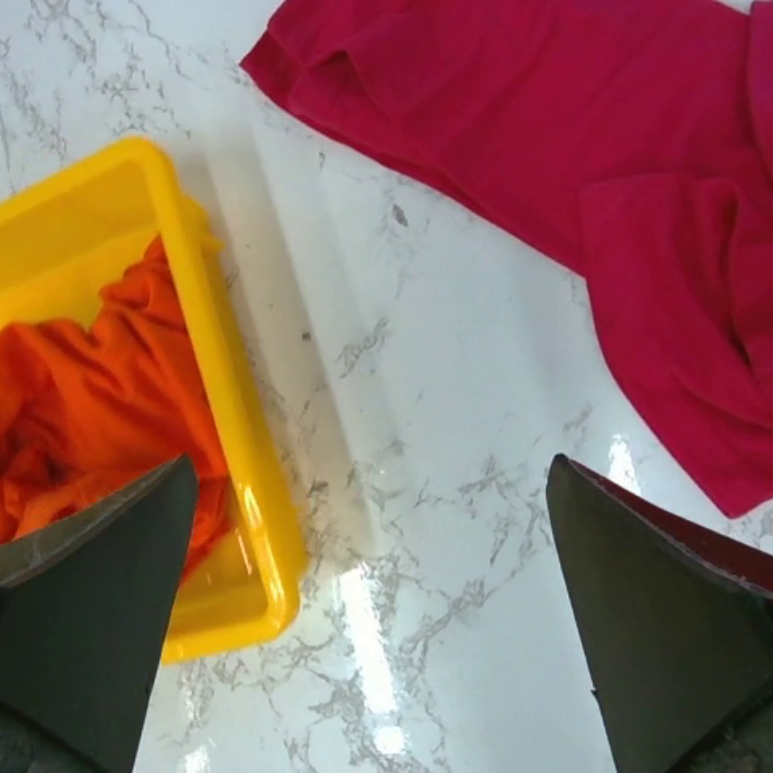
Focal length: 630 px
Question: Would the part of the tray at (227,405) survive a crop that discards the left half of the image?
Options: yes | no
Answer: no

Question: Pushing it toward the image centre, which direction does the tray at (227,405) go: left or right?
Options: right | left
Answer: right

